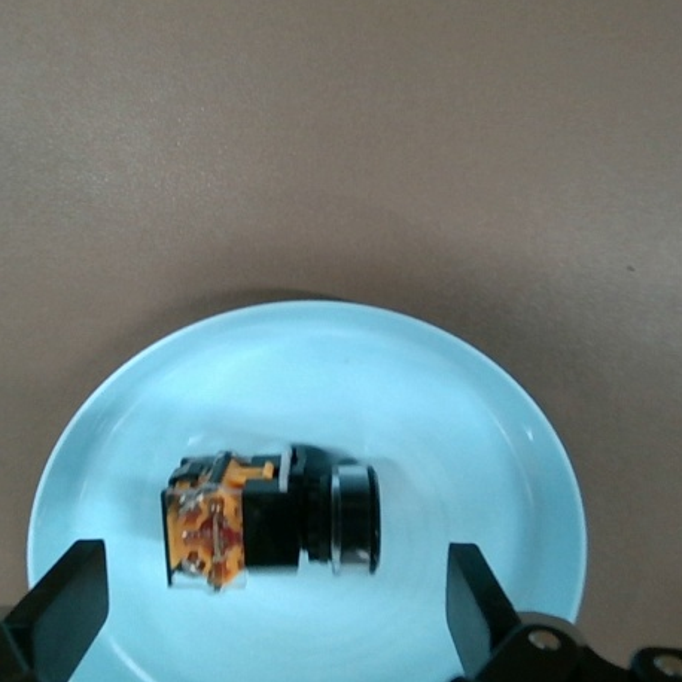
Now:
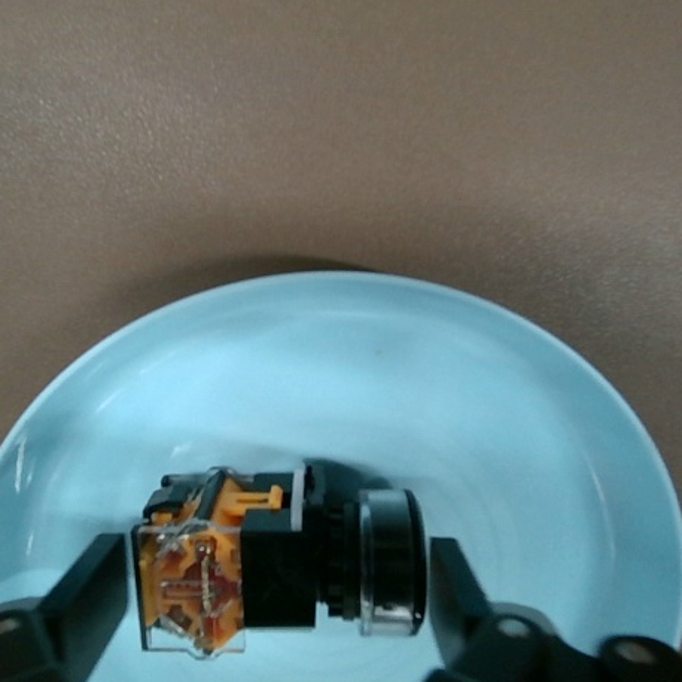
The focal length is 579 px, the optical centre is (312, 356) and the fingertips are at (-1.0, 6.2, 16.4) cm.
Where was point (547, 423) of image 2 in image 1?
[477, 415]
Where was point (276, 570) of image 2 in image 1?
[268, 523]
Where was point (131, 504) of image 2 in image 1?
[159, 476]
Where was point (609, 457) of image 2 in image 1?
[526, 443]
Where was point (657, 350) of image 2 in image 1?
[562, 358]
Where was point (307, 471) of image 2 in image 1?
[292, 452]
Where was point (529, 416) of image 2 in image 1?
[463, 409]
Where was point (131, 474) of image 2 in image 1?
[158, 455]
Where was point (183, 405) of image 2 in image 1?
[198, 403]
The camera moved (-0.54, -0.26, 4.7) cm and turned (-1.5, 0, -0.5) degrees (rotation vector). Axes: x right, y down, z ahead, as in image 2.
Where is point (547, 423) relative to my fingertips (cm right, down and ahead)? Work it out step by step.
Match in image 1: (477, 415)
Lens distortion: small
Corrected for the turn = (477, 415) rotated by (1.5, 0, 0.5) degrees = (476, 401)
Disparity in x = 476 - 547 = -71 px
Pixels from centre = 476 - 312 = 164 px
Depth = (focal length * move right - pixels from centre * move ahead) / disparity = (579 * (-0.54) - 164 * 4.7) / (-71) = (-312.66 - 770.8) / (-71) = -1083.46 / (-71) = 15.3 cm
Right of the camera = (x - centre x) * depth / focal length = (547 - 312) * 15.3 / 579 = 6.2 cm
Down from the camera = (y - centre y) * depth / focal length = (423 - 356) * 15.3 / 579 = 1.8 cm
Offset = (right, down, depth) - fingertips = (6.2, 1.8, 15.3) - (-1.0, 6.2, 16.4) = (7.2, -4.4, -1.1) cm
Between the fingers? no
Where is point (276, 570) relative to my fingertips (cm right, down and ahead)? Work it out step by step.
Match in image 1: (268, 523)
Lens distortion: small
Corrected for the turn = (268, 523) rotated by (1.5, 0, 0.5) degrees = (267, 506)
Disparity in y = 506 - 570 = -64 px
Pixels from centre = 506 - 356 = 150 px
Depth = (focal length * move down - pixels from centre * move ahead) / disparity = (579 * (-0.26) - 150 * 4.7) / (-64) = (-150.54 - 705) / (-64) = -855.54 / (-64) = 13.4 cm
Right of the camera = (x - centre x) * depth / focal length = (276 - 312) * 13.4 / 579 = -0.8 cm
Down from the camera = (y - centre y) * depth / focal length = (570 - 356) * 13.4 / 579 = 5.0 cm
Offset = (right, down, depth) - fingertips = (-0.8, 5.0, 13.4) - (-1.0, 6.2, 16.4) = (0.2, -1.2, -3.0) cm
Between the fingers? maybe
